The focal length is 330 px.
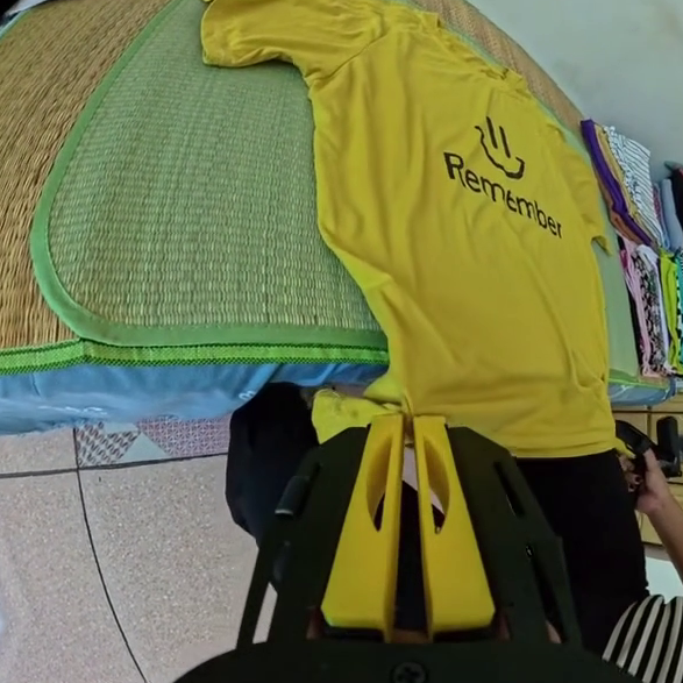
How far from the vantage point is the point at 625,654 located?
0.137m

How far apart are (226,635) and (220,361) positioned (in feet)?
2.383

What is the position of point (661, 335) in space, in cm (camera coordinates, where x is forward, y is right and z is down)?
(57.4, 79.2, -7.4)

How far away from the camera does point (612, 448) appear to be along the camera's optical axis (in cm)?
37.3

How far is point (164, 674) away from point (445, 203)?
3.359ft

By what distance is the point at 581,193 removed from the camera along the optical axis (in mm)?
562

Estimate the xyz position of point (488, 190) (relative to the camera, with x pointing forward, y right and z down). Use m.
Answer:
(0.382, 0.176, -0.206)

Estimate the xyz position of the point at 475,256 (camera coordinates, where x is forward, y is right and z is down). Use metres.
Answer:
(0.335, 0.139, -0.098)

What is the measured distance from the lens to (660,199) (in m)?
0.801

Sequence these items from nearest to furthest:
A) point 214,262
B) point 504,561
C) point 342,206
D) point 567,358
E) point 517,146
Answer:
point 504,561 < point 214,262 < point 342,206 < point 567,358 < point 517,146

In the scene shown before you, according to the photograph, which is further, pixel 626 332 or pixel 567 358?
pixel 626 332

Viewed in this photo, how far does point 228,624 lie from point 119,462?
421 millimetres

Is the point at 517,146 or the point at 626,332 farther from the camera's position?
the point at 626,332

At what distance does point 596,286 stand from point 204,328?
624 mm

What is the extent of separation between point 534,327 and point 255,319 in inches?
12.92

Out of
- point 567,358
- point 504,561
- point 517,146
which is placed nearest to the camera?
point 504,561

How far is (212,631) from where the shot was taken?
20.22 inches

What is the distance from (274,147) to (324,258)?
0.110 m

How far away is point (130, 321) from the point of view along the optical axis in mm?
182

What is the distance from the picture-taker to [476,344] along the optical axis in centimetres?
30.6

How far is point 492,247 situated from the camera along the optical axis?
35.6cm

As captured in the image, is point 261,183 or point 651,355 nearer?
point 261,183

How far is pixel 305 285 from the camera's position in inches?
9.35
